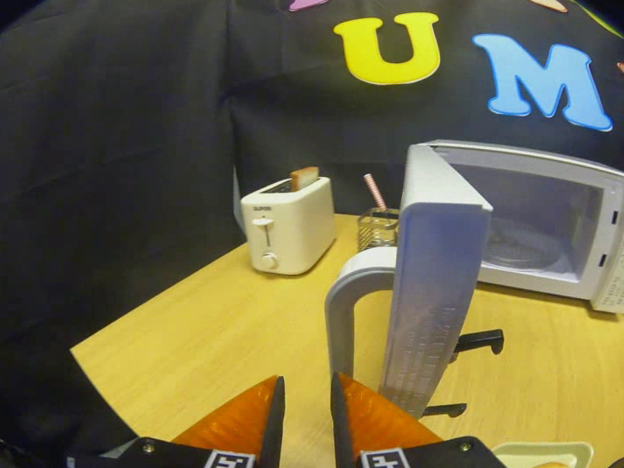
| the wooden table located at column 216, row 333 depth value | 38.0 cm |
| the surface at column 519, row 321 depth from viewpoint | 30.5 cm |
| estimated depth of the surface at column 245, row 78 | 86.1 cm |
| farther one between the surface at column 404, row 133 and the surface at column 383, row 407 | the surface at column 404, row 133 |
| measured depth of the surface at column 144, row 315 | 43.0 cm |
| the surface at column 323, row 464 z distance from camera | 17.4 cm |
